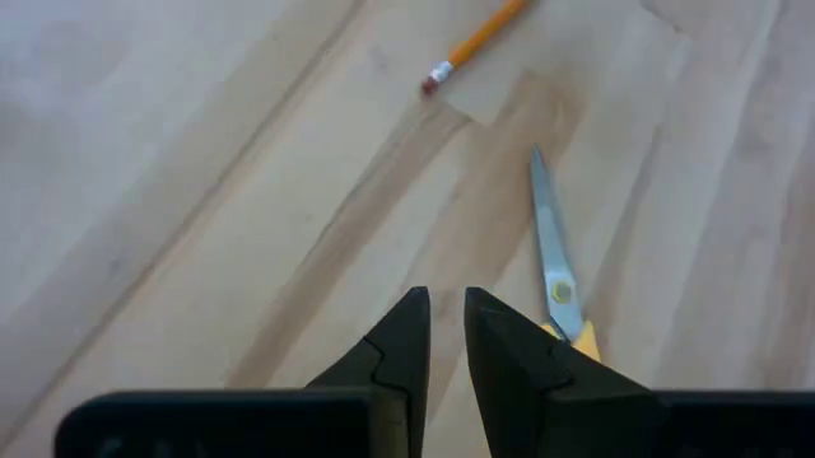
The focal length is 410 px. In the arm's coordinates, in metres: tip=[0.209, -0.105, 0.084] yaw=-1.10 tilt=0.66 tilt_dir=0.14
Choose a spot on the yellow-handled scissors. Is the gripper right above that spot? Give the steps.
Yellow-handled scissors: pixel (555, 266)
Where the gripper would land: (386, 323)
Error right in the image: about 0.089 m
Error up in the image: about 0.029 m
Image right, in the arm's axes = (cos(yaw), sin(yaw)) = (cos(-1.10), sin(-1.10)) = (0.454, -0.891)
Image up, in the arm's axes = (-sin(yaw), cos(yaw)) = (0.891, 0.454)
Move = error right * image right + error up * image up = 0.089 * (0.454, -0.891) + 0.029 * (0.891, 0.454) = (0.066, -0.066) m
Target = tip + move = (0.209, -0.105) + (0.066, -0.066) = (0.275, -0.171) m
Distance to move = sqrt(0.066^2 + (-0.066)^2) = 0.093 m
Lined up (within 0.02 m)? 0.093 >= 0.02, so no
